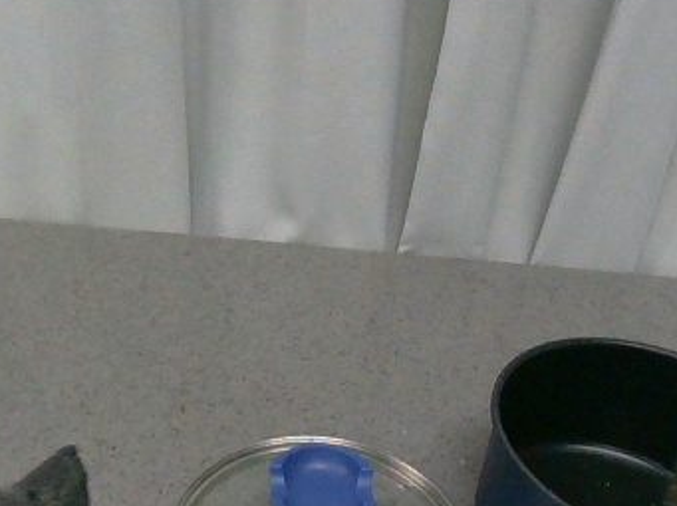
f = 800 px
Laterally, the pot near (596, 417) lies away from the gripper tips by 18cm to the right.
The along-axis distance from the fingertips to the pot near (596, 417) works out to 33cm.
